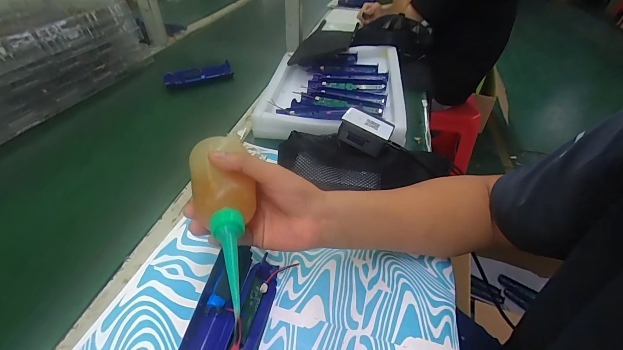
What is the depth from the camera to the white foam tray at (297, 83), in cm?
66.7
